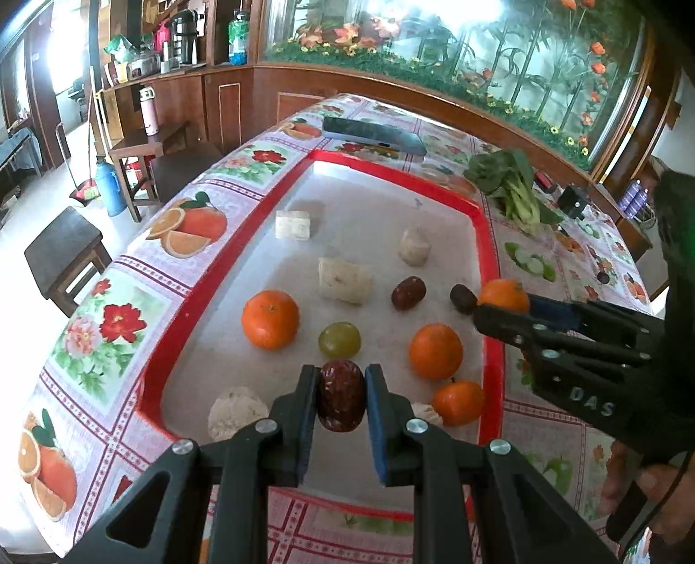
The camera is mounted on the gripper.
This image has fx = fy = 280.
ok so pixel (135, 191) and pixel (231, 406), which one is further away from the camera in this shot
Answer:
pixel (135, 191)
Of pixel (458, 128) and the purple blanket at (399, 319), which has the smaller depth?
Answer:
can't see any purple blanket
Check which of pixel (448, 492) and the red tray at (218, 280) is farther from the camera.
Answer:
red tray at (218, 280)
closer one? pixel (421, 456) / the dark red date at (340, 394)
Answer:
pixel (421, 456)
Find a green grape and give the pixel.
Answer:
(339, 338)
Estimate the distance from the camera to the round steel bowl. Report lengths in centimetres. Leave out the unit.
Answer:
can't see any round steel bowl
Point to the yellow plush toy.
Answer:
no yellow plush toy in this image
